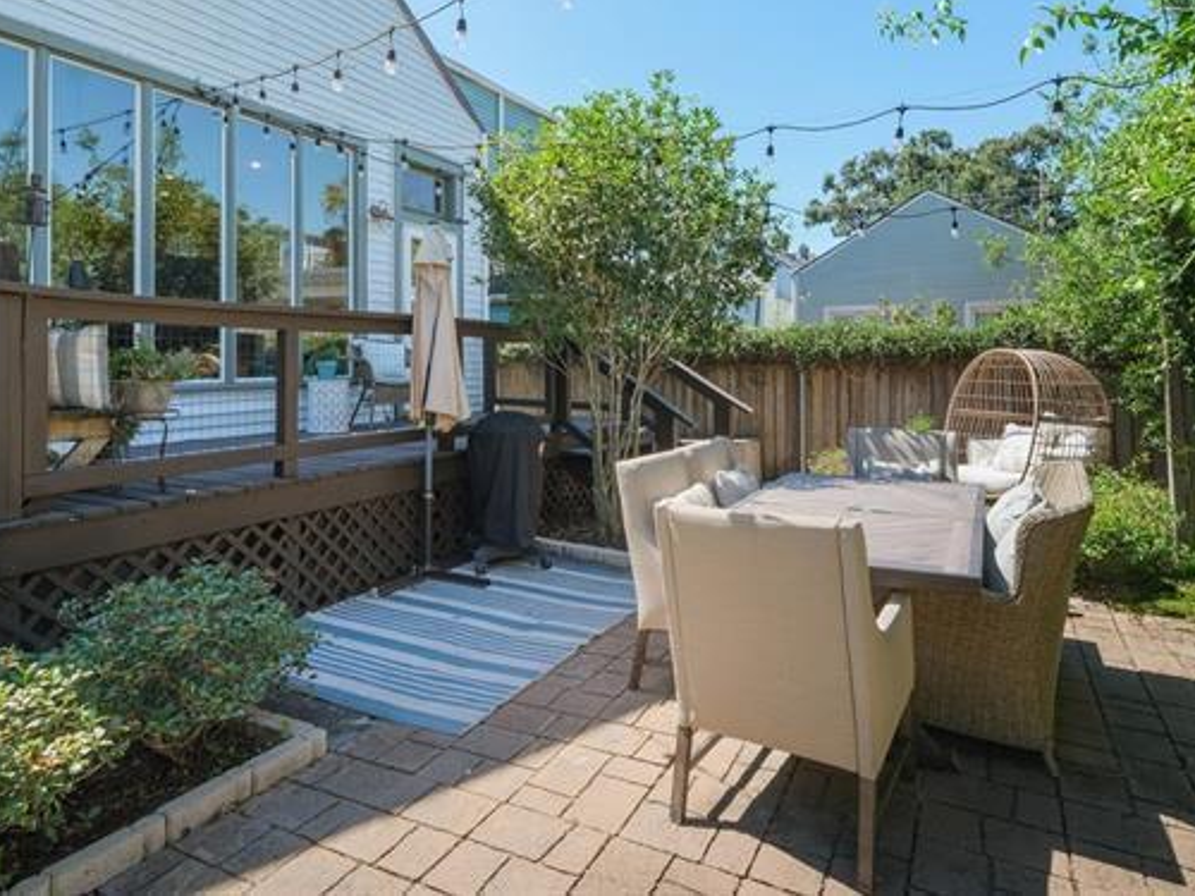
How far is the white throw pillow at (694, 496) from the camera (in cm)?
296.3
